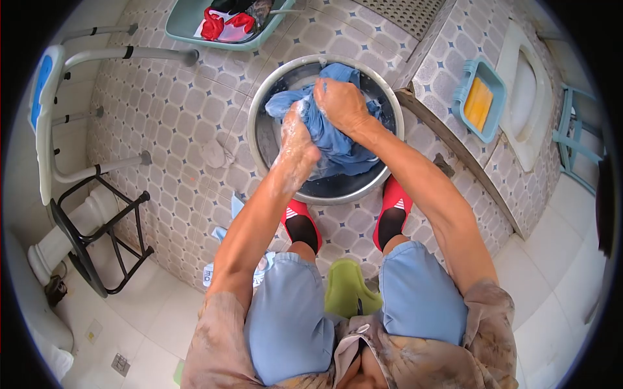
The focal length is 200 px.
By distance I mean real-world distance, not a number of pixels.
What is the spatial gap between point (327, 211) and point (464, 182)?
462mm

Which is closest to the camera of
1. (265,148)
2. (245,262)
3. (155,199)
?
(245,262)

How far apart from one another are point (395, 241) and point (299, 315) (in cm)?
30.9

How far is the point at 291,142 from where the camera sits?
0.30 meters

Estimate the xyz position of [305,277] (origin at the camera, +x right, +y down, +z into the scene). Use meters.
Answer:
(-0.004, 0.112, 0.296)

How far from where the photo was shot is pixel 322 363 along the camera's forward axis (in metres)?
0.16

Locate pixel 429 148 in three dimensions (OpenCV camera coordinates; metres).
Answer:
(0.343, -0.161, 0.470)

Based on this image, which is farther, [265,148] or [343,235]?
[343,235]

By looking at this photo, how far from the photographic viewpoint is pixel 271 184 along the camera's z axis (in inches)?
12.11

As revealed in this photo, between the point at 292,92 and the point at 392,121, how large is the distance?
0.714 feet

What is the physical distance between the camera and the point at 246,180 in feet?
1.82

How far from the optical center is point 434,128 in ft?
1.36

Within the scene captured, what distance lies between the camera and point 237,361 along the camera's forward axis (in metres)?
0.14

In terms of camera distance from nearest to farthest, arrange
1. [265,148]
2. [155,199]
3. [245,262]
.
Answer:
[245,262] < [265,148] < [155,199]

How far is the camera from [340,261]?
661 mm

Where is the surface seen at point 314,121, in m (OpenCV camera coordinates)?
(0.011, -0.138, 0.303)

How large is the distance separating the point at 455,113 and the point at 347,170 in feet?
0.96

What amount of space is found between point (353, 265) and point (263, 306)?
47.9cm

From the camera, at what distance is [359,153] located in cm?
36.6

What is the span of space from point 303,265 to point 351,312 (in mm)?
286

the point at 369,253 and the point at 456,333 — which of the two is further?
the point at 369,253

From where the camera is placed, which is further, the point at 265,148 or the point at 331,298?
the point at 331,298

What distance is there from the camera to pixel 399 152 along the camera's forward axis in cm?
27.2
